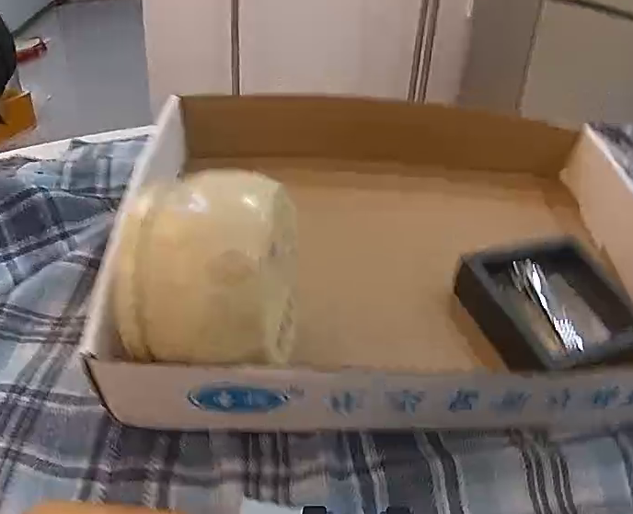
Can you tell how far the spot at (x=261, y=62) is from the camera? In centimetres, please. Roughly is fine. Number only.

160

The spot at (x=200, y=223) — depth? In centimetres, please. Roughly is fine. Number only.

16

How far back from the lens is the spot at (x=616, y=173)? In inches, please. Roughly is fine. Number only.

11

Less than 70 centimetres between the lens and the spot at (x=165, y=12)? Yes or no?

no

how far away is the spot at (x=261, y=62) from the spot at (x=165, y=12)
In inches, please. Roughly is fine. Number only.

13

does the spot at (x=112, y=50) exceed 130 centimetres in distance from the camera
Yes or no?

yes

